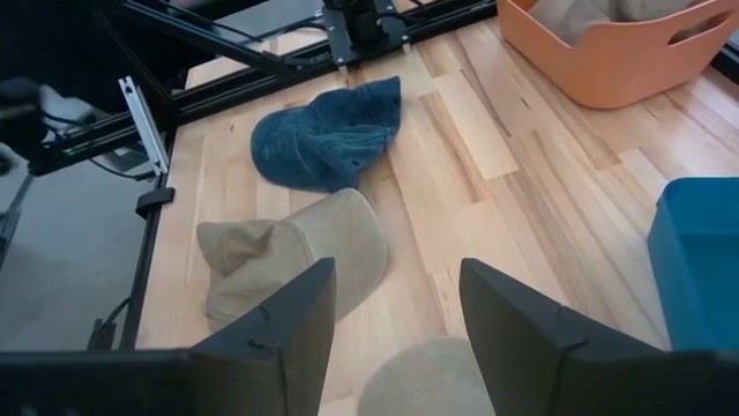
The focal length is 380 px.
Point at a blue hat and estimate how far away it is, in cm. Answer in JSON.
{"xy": [321, 139], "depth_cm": 45.7}
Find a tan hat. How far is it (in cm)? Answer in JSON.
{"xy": [260, 252], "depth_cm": 37.8}
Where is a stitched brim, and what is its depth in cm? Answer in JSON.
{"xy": [337, 223], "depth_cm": 37.6}
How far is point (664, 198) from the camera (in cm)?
29.3
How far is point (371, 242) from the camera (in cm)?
38.4
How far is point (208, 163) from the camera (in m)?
0.567
